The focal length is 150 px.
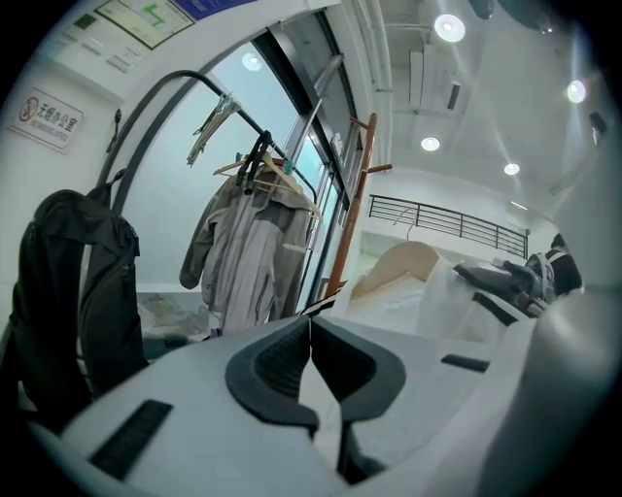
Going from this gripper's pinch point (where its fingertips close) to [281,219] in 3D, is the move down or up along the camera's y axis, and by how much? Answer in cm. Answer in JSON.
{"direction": "up", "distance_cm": 16.9}

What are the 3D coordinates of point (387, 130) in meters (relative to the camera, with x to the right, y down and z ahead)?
(2.029, -3.017, 2.966)

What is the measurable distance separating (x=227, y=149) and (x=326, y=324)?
3.397 ft

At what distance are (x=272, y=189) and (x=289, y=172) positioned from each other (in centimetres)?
10.3

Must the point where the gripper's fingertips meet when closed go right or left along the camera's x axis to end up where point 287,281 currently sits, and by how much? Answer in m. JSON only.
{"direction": "left", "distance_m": 0.099}

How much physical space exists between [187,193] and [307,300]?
2.41m

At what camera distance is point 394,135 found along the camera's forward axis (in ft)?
10.80

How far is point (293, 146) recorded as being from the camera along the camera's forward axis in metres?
1.18

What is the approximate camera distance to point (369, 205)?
447.9 centimetres

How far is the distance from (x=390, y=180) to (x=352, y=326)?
5435mm

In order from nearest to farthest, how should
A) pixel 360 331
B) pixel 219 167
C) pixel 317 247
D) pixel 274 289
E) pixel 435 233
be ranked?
1. pixel 360 331
2. pixel 274 289
3. pixel 219 167
4. pixel 317 247
5. pixel 435 233

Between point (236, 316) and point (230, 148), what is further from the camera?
point (230, 148)

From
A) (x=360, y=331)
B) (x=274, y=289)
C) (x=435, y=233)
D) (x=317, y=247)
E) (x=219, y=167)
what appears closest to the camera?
(x=360, y=331)

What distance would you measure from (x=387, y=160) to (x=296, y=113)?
159.42 inches

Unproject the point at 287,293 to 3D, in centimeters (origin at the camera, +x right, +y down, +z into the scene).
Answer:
(-9.3, 20.0, 59.2)

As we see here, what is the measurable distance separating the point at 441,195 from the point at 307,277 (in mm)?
4831

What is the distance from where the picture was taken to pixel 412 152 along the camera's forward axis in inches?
139.95

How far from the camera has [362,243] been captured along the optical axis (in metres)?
4.77

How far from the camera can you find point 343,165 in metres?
2.32

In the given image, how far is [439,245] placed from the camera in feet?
11.55

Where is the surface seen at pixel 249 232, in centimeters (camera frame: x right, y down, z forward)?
(-26.0, -5.9, 60.8)

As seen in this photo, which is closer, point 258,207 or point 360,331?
point 360,331

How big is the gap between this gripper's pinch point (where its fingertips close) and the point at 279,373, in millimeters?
53

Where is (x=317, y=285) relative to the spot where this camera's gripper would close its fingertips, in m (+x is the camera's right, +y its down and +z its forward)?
(0.138, 0.681, 2.523)

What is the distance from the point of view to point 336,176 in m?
2.31

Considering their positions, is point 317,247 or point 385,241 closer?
point 317,247

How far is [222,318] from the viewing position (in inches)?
22.97
